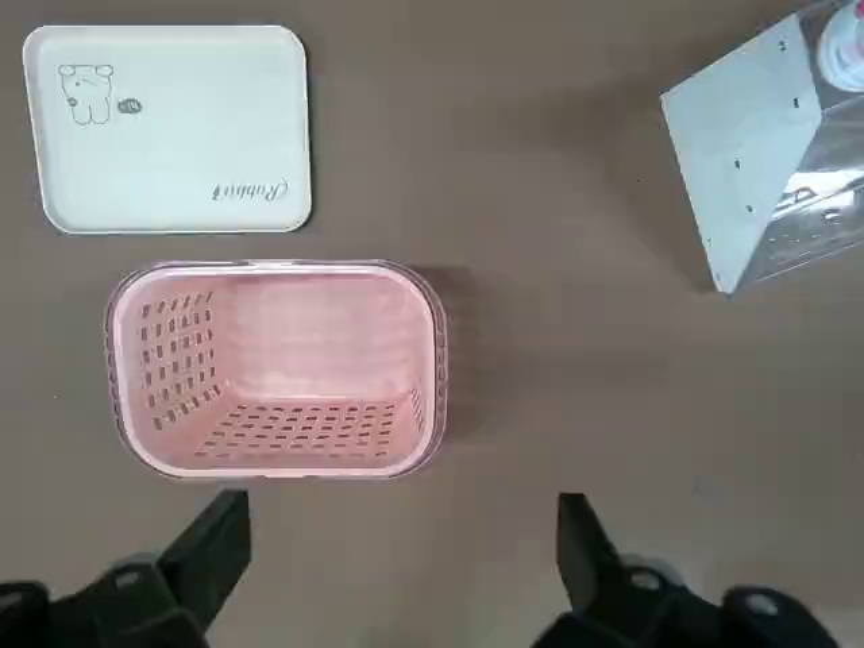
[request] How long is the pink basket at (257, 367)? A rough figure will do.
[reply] 30 cm
